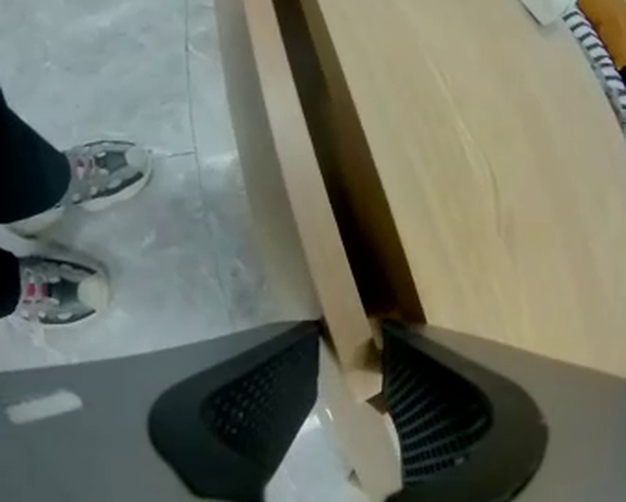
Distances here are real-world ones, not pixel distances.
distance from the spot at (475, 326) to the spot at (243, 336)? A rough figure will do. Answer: Around 9 cm.
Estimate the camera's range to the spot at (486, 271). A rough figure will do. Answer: Around 10 cm.
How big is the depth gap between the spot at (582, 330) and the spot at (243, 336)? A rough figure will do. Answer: Around 3 cm.
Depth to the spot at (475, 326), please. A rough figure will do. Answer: Around 10 cm.
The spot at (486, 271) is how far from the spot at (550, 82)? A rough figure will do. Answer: Around 21 cm.
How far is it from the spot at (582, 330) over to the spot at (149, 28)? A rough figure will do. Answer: Around 82 cm.
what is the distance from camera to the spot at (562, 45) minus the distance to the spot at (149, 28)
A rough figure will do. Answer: Around -25 cm.
